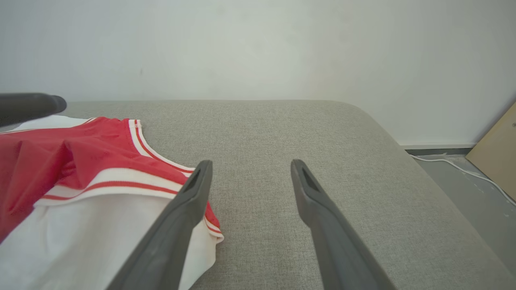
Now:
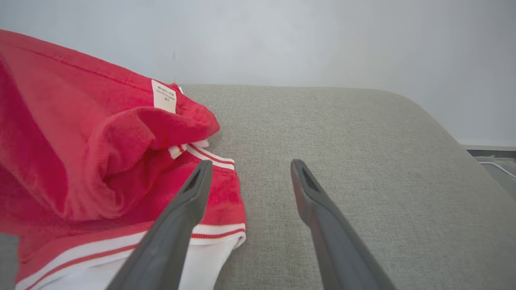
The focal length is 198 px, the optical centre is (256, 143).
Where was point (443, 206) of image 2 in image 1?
[376, 201]
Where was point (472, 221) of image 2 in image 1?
[400, 213]
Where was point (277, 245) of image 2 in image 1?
[228, 246]
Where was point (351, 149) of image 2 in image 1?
[300, 156]
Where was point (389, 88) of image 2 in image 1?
[346, 98]
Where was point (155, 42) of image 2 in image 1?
[121, 60]
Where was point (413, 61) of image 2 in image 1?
[364, 73]
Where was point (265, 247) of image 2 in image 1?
[217, 249]
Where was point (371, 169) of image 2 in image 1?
[316, 173]
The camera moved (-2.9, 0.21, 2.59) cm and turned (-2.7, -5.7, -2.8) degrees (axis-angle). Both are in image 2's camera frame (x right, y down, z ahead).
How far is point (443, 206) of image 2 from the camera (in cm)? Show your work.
Same point in image 1: (376, 201)
Lens distortion: too large to triangulate
Depth ≈ 18.9 cm
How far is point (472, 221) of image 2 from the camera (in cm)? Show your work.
Same point in image 1: (400, 213)
Lens distortion: too large to triangulate
Depth ≈ 18.0 cm
